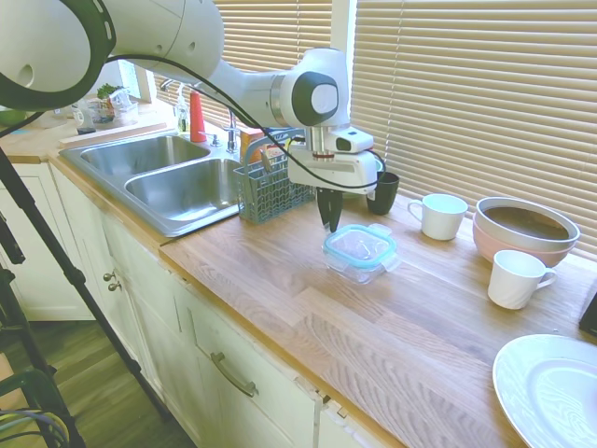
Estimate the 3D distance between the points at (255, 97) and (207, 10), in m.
0.214
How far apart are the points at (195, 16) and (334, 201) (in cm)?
43.0
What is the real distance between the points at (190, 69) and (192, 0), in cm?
6.9
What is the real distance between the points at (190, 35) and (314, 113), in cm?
23.9
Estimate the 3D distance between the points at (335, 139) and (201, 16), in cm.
32.1
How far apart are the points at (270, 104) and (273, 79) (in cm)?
3.9
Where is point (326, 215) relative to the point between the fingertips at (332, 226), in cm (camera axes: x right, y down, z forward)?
-1.5, -2.4, -1.4
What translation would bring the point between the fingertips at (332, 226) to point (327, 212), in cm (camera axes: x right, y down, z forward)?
-1.1, -2.9, -1.7
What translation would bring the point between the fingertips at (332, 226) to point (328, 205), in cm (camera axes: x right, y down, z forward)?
-1.0, -4.3, -2.8
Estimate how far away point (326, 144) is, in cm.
65.9
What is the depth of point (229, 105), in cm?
60.9
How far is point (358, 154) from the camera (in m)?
0.641
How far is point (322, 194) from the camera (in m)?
0.745
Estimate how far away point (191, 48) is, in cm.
39.1
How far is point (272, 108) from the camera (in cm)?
58.7
